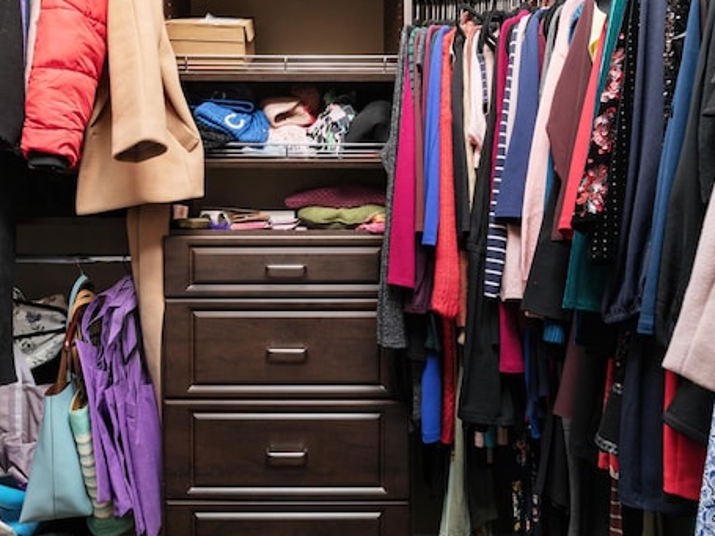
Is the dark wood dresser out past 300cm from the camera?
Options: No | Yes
No
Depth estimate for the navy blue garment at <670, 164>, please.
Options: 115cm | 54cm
115cm
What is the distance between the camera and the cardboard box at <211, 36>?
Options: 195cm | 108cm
195cm
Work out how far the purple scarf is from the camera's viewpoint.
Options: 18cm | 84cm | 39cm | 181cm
181cm
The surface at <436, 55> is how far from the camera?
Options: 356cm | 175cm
175cm
